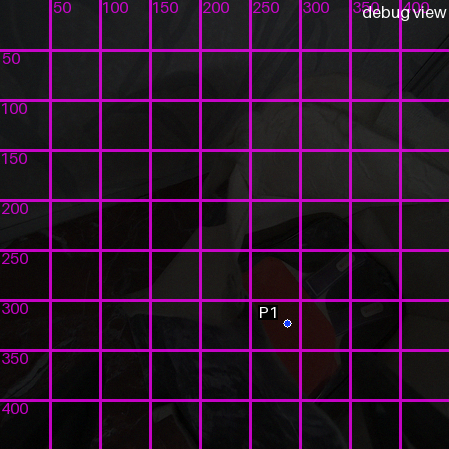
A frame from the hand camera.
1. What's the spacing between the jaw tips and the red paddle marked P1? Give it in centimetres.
The gap is 21.6 cm.
